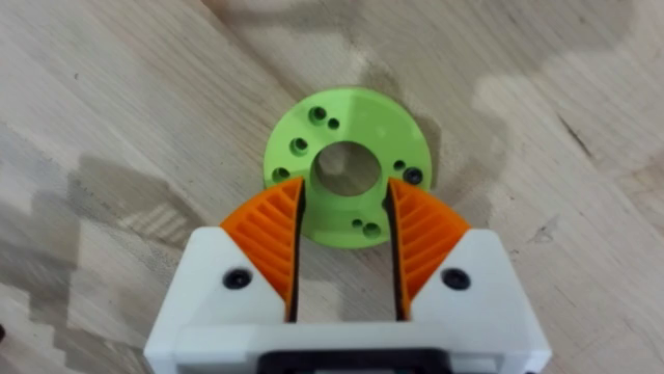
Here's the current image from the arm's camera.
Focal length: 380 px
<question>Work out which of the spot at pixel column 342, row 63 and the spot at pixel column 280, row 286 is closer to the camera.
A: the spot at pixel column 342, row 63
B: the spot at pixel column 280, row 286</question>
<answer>B</answer>
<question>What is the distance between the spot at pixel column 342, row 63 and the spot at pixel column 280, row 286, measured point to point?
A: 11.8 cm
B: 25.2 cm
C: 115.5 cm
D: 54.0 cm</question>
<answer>A</answer>
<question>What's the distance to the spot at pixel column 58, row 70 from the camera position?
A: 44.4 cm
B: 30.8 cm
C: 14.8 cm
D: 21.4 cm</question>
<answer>D</answer>
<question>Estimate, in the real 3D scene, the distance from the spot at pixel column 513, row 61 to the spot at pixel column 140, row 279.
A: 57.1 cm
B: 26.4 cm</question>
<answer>B</answer>
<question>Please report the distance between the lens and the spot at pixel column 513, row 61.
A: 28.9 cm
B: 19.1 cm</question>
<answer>B</answer>
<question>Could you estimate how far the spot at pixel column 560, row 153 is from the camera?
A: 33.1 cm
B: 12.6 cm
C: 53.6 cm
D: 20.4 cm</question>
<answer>D</answer>
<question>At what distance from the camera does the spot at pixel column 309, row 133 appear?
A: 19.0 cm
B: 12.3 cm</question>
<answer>A</answer>
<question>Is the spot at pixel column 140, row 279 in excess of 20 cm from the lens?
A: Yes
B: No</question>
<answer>A</answer>
